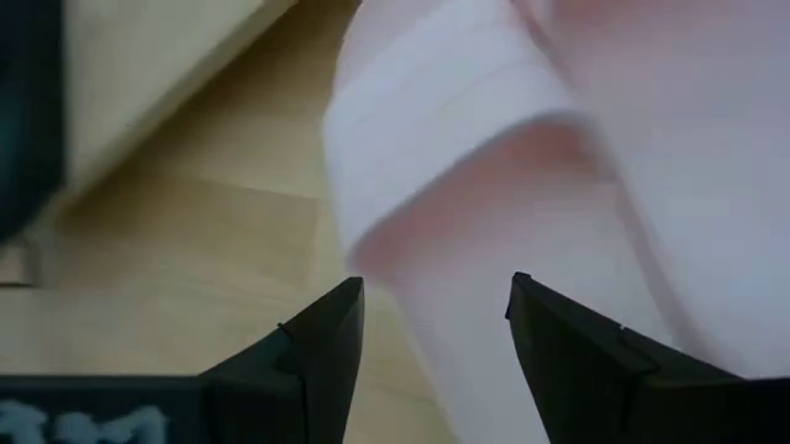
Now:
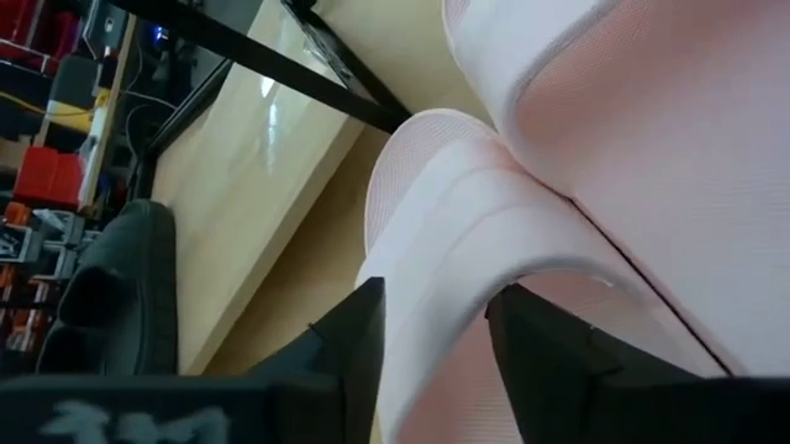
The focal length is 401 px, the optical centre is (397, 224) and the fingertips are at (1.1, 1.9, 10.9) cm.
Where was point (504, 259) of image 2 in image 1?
[519, 111]
